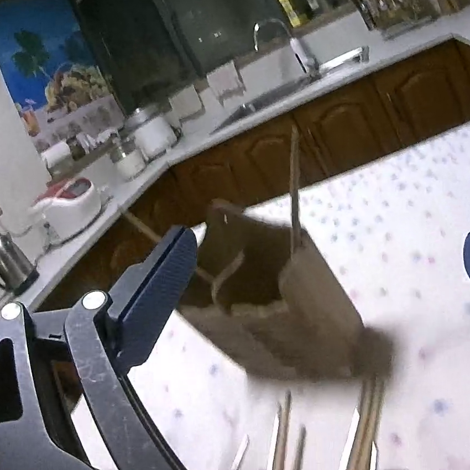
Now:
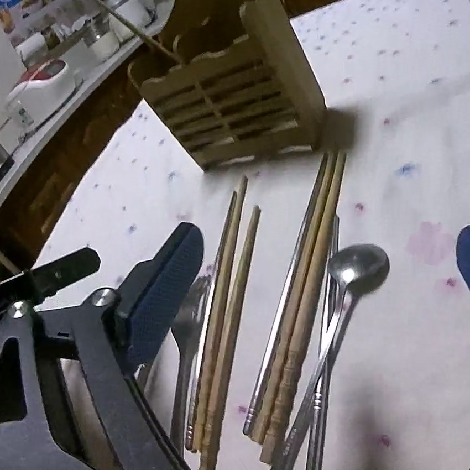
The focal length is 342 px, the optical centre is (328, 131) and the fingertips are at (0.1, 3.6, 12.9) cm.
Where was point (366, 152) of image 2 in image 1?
[402, 384]
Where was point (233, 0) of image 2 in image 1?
[267, 241]
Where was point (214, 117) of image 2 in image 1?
[256, 344]
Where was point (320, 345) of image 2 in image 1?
out of view
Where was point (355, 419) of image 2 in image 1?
out of view
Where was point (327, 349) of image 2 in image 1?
out of view
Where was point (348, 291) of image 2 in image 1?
out of view
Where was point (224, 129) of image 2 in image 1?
[265, 351]
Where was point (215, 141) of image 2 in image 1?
[257, 357]
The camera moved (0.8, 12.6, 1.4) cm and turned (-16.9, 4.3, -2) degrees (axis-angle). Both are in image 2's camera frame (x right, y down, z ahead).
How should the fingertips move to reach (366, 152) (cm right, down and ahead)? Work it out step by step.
In image 1: (402, 384)
Lens distortion: too large to triangulate
Depth by eye ~ 27.0 cm
Right of the camera = (x - centre x) * depth / focal length = (366 - 328) * 27.0 / 342 = 3.0 cm
Down from the camera = (y - centre y) * depth / focal length = (152 - 131) * 27.0 / 342 = 1.7 cm
Offset = (right, down, depth) - fingertips = (3.0, 1.7, 27.0) - (0.1, 3.6, 12.9) = (2.9, -1.9, 14.1) cm
Between the fingers? no
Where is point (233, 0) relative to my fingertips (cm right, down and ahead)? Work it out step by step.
In image 1: (267, 241)
Lens distortion: too large to triangulate
Depth by eye ~ 28.4 cm
Right of the camera ~ -8.6 cm
Down from the camera ~ -11.9 cm
Offset = (right, down, depth) - fingertips = (-8.6, -11.9, 28.4) - (0.1, 3.6, 12.9) = (-8.7, -15.5, 15.5) cm
Between the fingers? no
